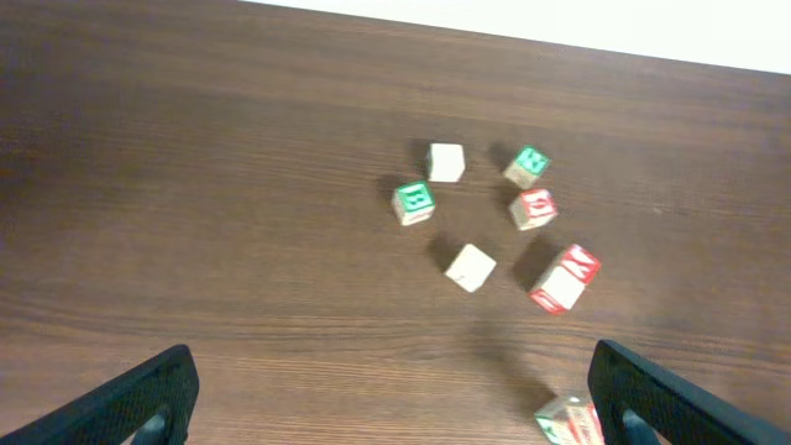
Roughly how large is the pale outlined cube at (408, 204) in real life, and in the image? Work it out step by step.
Real span ≈ 3.9 cm
Endpoints: (395, 209), (431, 196)
Span in the image = sqrt((431 - 395)^2 + (209 - 196)^2) = 38 px
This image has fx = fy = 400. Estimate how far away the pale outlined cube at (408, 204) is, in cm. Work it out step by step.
Depth = focal length * real span / span in the image = 400 * 3.9 / 38 = 41.1 cm
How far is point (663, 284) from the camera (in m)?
0.431
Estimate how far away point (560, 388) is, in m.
0.371
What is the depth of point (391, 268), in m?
0.397
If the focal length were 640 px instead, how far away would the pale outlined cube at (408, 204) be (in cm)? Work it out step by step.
Depth = focal length * real span / span in the image = 640 * 3.9 / 38 = 65.7 cm
